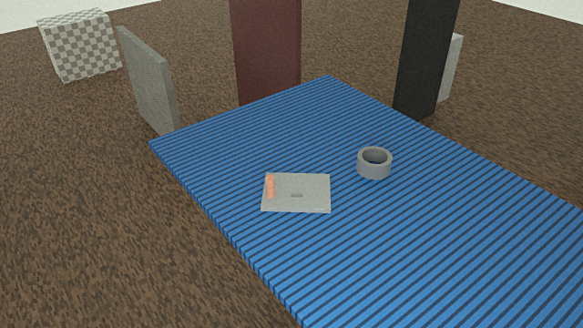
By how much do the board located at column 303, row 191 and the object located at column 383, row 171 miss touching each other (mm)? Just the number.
88

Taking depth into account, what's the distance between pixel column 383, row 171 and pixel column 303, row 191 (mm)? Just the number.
242

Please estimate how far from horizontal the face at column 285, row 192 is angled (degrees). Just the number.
0

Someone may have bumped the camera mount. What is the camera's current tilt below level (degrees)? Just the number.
38

